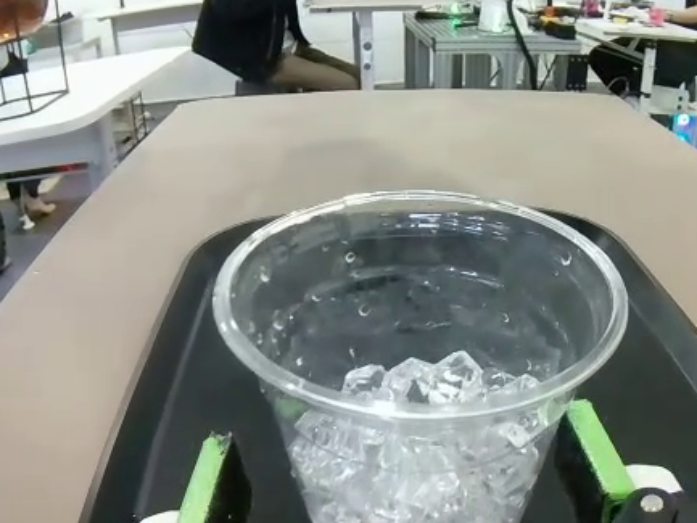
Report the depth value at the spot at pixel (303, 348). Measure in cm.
15.6
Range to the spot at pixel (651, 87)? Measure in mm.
2226
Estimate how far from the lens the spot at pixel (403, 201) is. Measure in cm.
16.4
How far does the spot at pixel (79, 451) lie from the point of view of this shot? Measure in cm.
22.4
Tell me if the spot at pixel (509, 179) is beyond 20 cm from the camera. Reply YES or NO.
YES
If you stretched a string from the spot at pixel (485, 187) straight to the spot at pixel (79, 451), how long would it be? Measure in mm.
343
